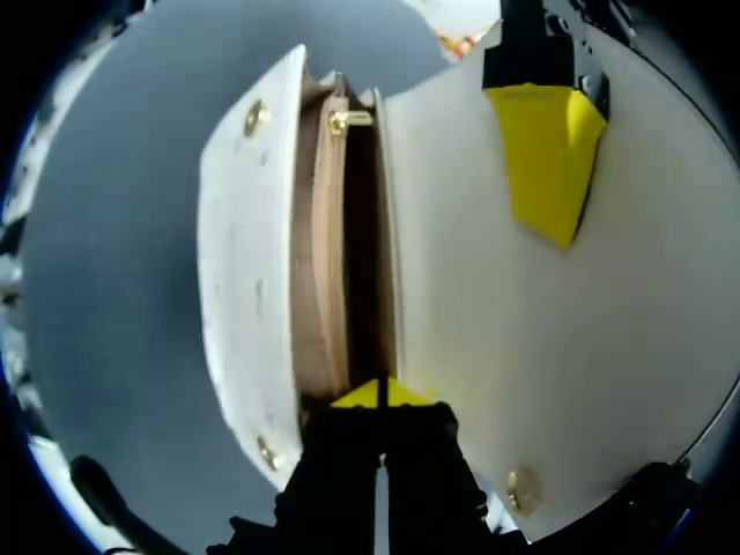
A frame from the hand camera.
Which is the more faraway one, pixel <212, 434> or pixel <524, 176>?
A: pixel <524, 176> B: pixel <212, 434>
B

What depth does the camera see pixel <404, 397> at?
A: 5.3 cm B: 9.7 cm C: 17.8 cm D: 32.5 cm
B

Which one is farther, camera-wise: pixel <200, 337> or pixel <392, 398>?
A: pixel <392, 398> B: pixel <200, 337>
B

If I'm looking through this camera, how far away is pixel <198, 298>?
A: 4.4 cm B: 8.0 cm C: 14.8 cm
C

